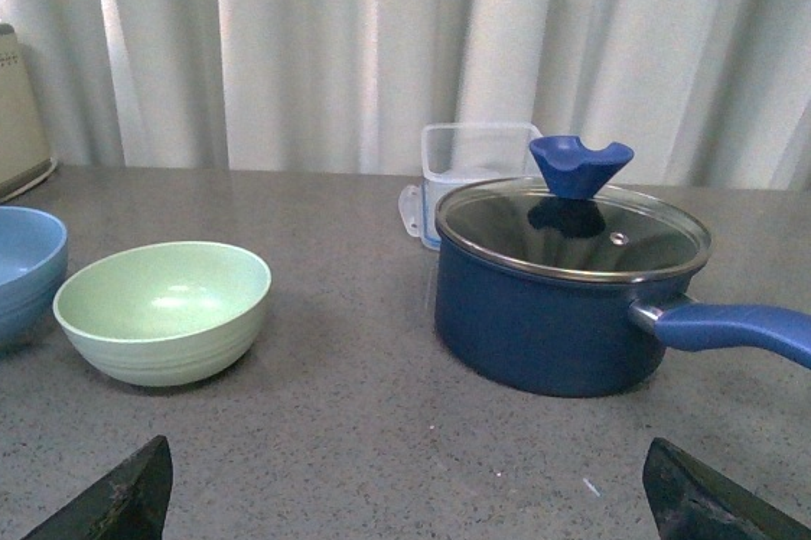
1. Based on this wrist cam shot, is the green bowl at 158,315 left of where the TCP is now?
Yep.
2. How far must the jaws travel forward to reach the level of the green bowl at 158,315 (centimetres)? Digits only.
29.6
